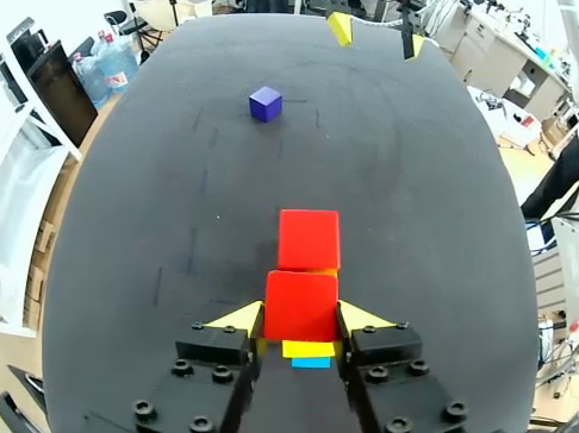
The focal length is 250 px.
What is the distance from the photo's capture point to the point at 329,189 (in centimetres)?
27.4

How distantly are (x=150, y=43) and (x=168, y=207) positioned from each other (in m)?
2.170

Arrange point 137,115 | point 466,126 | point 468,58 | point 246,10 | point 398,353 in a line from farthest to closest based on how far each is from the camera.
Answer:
1. point 246,10
2. point 468,58
3. point 466,126
4. point 137,115
5. point 398,353

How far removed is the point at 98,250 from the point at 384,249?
0.325 metres

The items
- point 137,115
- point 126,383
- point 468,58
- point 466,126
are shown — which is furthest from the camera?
point 468,58

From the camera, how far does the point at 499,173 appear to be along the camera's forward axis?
305 millimetres

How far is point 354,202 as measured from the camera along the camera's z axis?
0.269 m

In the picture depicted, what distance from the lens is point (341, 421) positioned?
0.574ft

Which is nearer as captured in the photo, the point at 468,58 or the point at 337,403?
the point at 337,403

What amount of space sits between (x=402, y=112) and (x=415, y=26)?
143 mm

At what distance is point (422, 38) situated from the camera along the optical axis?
0.741 ft

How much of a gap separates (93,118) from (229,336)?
2.036 meters

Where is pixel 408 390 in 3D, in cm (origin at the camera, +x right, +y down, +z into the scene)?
(3.2, 4.9, 5.1)

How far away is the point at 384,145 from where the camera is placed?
1.003 feet

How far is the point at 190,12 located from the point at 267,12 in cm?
77.0

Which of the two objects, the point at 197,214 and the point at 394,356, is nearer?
the point at 394,356

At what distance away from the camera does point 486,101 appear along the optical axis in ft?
4.260

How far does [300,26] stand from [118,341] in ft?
2.114

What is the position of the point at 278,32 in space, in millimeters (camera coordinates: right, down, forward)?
(-28, -389, 428)

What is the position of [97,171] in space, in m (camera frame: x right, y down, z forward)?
(-0.273, -0.061, 0.274)

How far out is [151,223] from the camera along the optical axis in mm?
249

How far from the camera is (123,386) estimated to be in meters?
0.173

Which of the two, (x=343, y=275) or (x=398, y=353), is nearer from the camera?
(x=398, y=353)
